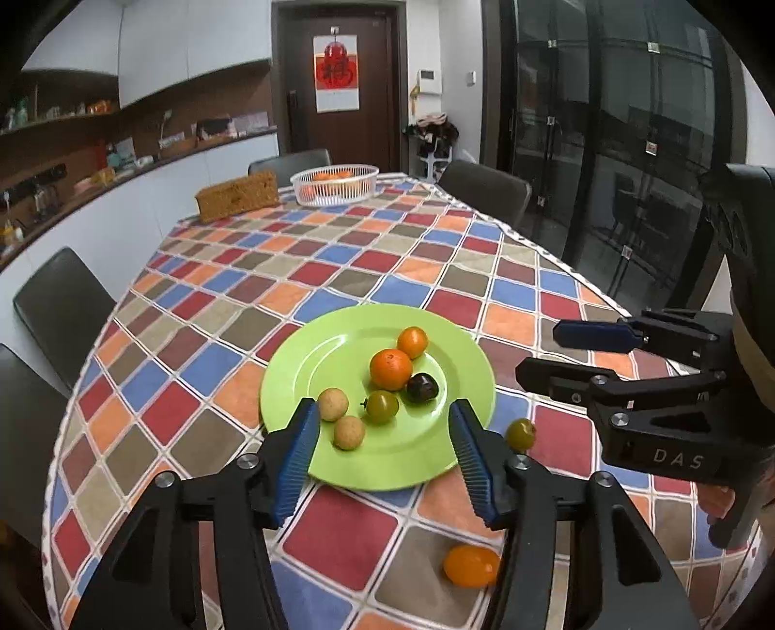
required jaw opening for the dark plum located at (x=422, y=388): 3.0 cm.
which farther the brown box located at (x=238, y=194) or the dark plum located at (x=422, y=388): The brown box.
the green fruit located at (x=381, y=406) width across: 2.8 cm.
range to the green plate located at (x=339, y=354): 31.4 cm.
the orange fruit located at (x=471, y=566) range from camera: 13.6 cm.
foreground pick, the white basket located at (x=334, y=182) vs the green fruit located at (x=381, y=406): The green fruit.
